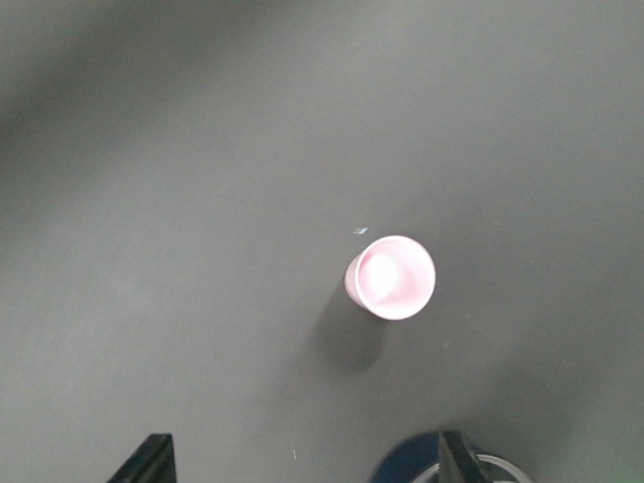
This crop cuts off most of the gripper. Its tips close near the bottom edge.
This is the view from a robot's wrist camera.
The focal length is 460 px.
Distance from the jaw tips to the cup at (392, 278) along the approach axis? 30 centimetres
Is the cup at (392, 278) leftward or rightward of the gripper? right
